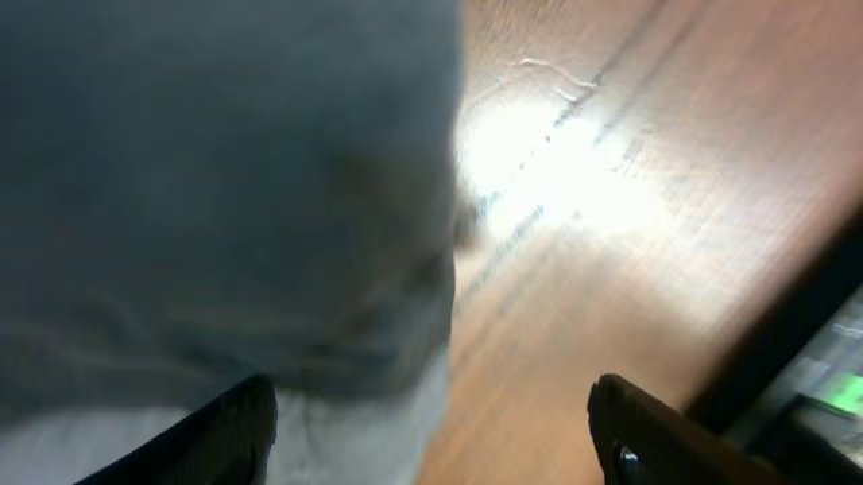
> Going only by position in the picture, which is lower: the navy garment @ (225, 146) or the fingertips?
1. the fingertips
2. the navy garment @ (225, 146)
1
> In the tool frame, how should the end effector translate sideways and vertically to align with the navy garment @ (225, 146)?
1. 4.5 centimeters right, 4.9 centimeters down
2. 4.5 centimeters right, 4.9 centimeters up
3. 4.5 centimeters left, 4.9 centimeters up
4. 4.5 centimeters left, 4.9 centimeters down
3
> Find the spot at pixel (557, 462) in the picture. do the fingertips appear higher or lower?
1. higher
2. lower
1
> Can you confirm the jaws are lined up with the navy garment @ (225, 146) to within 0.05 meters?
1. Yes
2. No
2
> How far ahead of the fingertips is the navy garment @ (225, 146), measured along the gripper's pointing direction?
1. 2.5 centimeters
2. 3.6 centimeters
1
